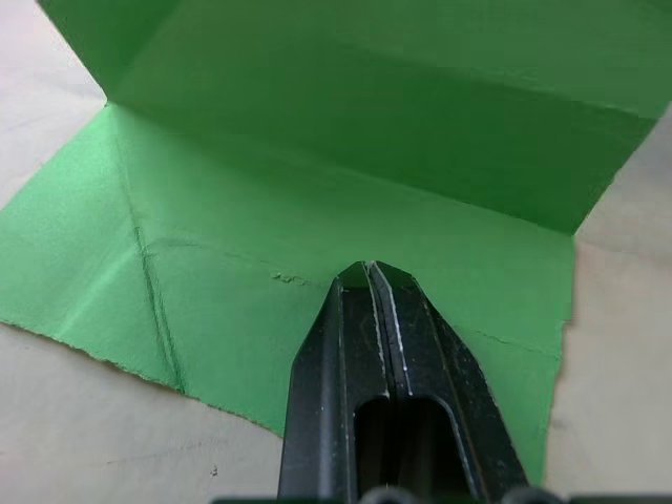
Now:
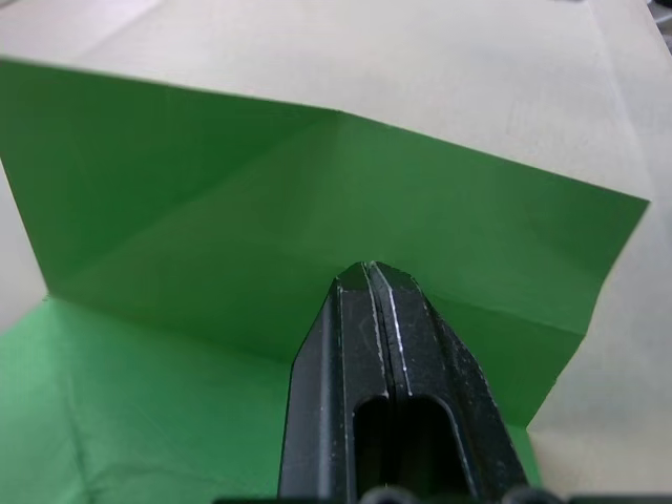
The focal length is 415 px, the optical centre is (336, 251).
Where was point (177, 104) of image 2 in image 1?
out of view
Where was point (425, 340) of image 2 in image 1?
on the gripper
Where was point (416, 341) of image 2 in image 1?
on the gripper
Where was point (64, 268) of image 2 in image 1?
[114, 49]
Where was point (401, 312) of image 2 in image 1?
on the gripper
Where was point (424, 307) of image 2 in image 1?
on the gripper
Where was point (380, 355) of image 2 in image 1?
on the gripper
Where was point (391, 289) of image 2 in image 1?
on the gripper
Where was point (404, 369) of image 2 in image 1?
on the gripper
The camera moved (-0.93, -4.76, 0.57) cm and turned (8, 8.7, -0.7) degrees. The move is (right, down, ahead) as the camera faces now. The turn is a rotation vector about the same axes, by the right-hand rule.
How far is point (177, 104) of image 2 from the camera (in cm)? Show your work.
Same point in image 1: out of view, so can't triangulate
Estimated depth ≈ 8.6 cm
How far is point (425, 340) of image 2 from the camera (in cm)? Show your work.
Same point in image 1: it moves with the camera, so can't triangulate
Estimated depth ≈ 6.6 cm
